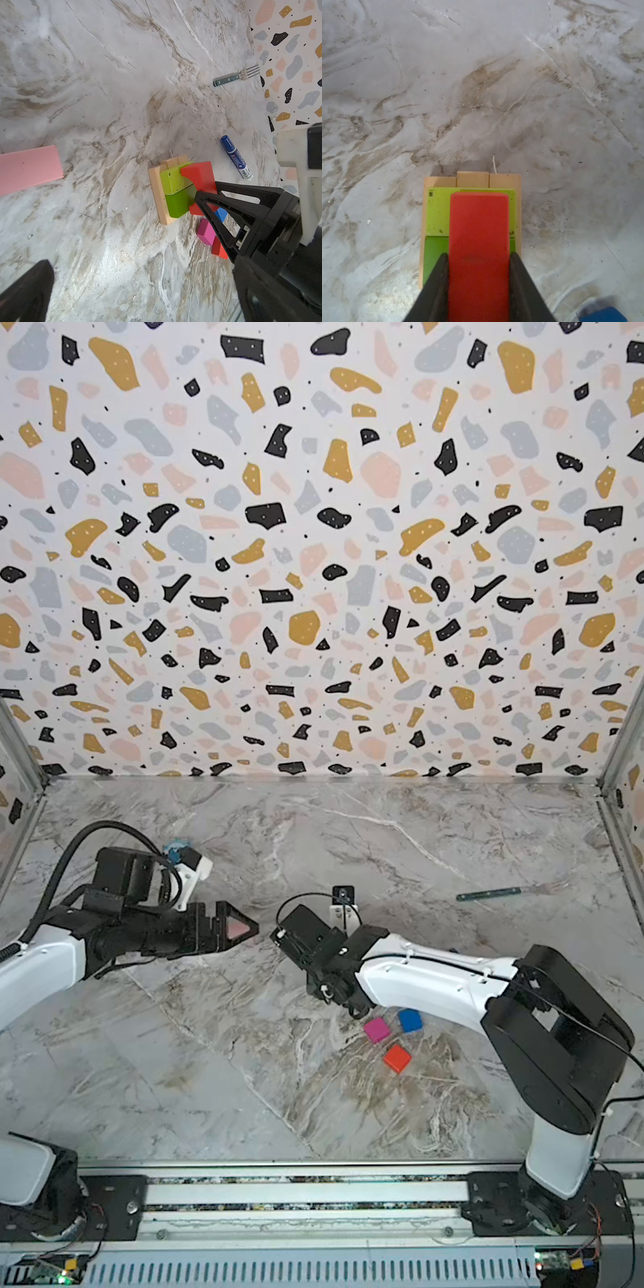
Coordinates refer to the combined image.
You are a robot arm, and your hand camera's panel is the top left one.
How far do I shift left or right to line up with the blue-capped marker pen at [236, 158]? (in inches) right by 7.8 inches
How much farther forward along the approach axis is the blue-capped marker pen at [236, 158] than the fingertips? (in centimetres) 29.9 centimetres
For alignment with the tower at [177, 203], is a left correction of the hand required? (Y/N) N
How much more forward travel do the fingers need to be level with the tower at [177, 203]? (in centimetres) 13.8 centimetres
